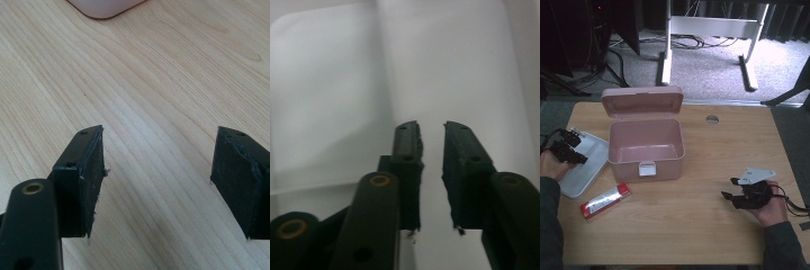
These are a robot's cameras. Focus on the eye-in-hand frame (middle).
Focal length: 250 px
What distance is the tray at (339, 84) from the camera at? Report lengths in cm. -> 14.3 cm
How far from the camera would you say pixel (480, 16) is? Report lengths in cm. -> 14.3 cm
How far is the tray at (339, 84) from pixel (499, 86)? Report lengths in cm. -> 9.3 cm
Camera-to-pixel (492, 253) range? Report lengths in cm. -> 7.0 cm
What's the depth of pixel (367, 99) in this frame? Report lengths in cm. -> 14.2 cm
Depth to pixel (323, 35), please. Report lengths in cm. -> 14.6 cm
Which is more close to camera, pixel (499, 187) or pixel (499, 86)? -> pixel (499, 187)
